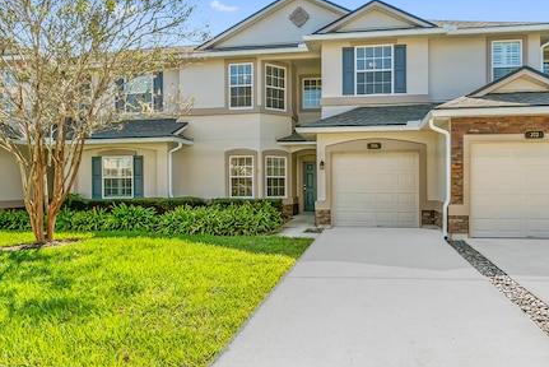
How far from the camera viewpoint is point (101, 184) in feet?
50.1

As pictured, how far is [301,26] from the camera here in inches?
577

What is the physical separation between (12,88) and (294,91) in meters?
9.11

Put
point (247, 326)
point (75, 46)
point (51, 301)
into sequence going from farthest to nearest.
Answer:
point (75, 46) → point (51, 301) → point (247, 326)

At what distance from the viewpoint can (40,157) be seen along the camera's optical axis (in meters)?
9.21

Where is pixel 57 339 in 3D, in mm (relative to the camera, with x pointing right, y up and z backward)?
(-2116, -1548, -4014)

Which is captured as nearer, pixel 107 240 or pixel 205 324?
pixel 205 324

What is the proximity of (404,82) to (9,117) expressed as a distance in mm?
10708

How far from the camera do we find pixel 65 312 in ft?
15.7

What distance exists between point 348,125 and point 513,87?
4572 mm

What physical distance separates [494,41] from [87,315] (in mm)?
13410

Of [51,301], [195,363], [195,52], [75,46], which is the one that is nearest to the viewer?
[195,363]

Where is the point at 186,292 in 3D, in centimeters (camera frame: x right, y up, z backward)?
(-119, -151, -544)

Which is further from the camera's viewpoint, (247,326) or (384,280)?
(384,280)

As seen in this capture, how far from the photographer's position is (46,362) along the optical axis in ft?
11.6

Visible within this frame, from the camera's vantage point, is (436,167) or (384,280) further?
(436,167)

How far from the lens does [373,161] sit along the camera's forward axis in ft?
36.9

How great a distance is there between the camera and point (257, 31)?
1494cm

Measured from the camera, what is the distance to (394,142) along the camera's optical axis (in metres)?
11.0

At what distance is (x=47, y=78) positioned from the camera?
8471mm

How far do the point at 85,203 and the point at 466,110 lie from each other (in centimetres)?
1257

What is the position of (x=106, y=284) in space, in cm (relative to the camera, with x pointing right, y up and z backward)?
(-243, -149, -588)

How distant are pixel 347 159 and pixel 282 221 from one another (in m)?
2.90
